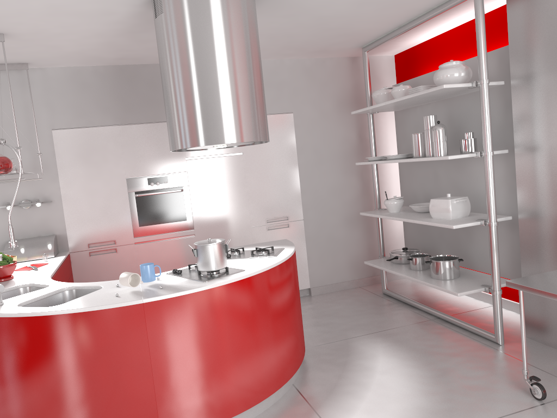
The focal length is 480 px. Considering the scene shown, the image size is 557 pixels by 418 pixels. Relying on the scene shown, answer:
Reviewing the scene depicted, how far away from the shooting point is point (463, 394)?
2.93 meters

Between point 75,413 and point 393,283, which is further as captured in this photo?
point 393,283

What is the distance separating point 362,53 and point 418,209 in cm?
174

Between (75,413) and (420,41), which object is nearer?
(75,413)

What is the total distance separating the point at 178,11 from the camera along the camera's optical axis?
2776 mm

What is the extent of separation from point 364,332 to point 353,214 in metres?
1.71

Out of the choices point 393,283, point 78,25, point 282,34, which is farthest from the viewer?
point 393,283

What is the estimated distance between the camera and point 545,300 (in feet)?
11.4

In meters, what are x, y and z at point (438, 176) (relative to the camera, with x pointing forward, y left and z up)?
(4.57, -1.51, 0.31)

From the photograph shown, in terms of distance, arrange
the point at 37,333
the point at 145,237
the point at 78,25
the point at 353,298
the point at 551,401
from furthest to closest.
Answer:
the point at 353,298, the point at 145,237, the point at 78,25, the point at 551,401, the point at 37,333

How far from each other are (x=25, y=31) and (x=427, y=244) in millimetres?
3938

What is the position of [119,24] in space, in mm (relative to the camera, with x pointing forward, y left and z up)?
(3430, 1127, 1313)

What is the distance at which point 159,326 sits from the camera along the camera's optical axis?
2.54m

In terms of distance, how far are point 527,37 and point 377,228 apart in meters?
2.36

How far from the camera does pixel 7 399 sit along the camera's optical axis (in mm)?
2571

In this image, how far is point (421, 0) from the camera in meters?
3.61

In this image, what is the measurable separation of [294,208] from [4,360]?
3280 millimetres

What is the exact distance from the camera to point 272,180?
17.0 feet

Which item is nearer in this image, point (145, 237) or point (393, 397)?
point (393, 397)

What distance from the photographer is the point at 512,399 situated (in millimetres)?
2819

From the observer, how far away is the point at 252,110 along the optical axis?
9.56 ft

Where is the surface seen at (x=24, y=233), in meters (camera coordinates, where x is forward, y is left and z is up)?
(4.48, 2.36, -0.23)

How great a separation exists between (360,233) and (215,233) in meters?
1.68
